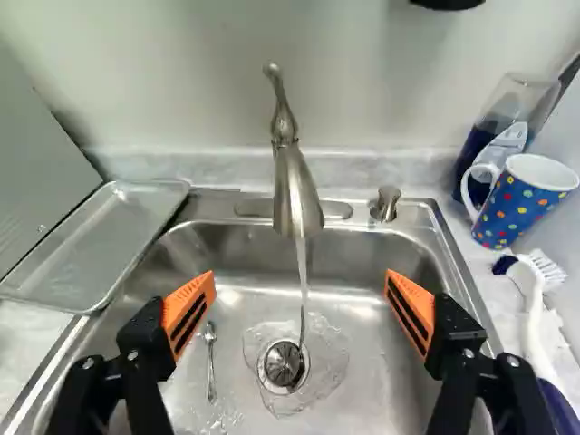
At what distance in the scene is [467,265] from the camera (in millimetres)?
374

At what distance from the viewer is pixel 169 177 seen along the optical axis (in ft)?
1.82

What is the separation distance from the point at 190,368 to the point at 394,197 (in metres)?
0.56

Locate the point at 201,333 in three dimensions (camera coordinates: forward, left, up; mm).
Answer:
(518, 232, -254)

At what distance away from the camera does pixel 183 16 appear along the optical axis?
0.34 metres

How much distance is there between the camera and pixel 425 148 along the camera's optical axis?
459mm

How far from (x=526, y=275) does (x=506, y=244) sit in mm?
67

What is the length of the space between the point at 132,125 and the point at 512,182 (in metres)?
0.73

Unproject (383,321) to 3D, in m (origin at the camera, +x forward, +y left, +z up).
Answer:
(0.512, -0.200, -0.220)

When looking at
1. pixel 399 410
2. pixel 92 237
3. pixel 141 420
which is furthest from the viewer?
pixel 92 237

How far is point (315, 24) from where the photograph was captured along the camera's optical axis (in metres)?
0.34

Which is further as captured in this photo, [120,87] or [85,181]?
[85,181]

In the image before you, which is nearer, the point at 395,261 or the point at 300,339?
the point at 395,261

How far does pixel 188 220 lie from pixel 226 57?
32.5 cm

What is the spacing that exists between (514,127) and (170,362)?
0.53 m

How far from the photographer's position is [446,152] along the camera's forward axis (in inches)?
17.67

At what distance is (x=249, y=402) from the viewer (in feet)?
1.43

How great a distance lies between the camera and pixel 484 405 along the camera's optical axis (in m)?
0.25

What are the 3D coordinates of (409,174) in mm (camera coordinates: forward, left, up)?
(485, -247, 119)

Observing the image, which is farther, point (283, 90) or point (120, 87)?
point (120, 87)

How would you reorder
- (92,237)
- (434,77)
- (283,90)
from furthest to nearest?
1. (92,237)
2. (434,77)
3. (283,90)

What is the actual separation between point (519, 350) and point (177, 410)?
588 mm

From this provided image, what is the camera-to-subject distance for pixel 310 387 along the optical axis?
44.8cm
